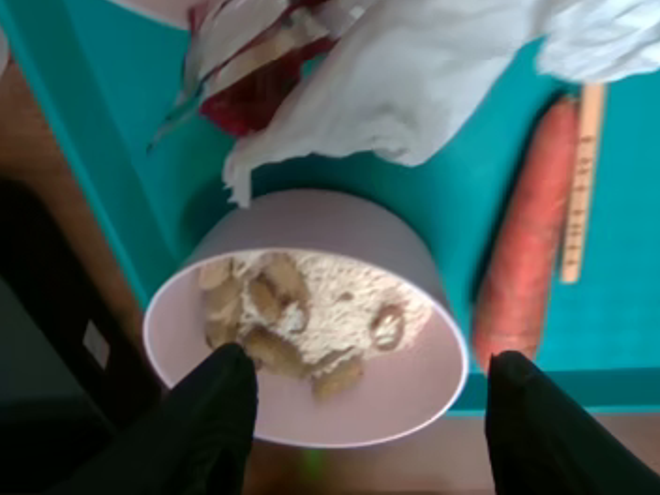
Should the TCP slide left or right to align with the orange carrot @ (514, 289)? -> right
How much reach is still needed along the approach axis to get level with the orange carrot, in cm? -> 11.4 centimetres
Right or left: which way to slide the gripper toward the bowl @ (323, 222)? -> left
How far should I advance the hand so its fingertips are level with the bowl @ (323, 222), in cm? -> 10.6 centimetres
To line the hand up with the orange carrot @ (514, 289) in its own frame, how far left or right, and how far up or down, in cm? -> right 5.4 centimetres / down 7.3 centimetres
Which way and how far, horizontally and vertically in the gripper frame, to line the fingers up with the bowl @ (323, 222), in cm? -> left 1.6 centimetres / down 3.8 centimetres
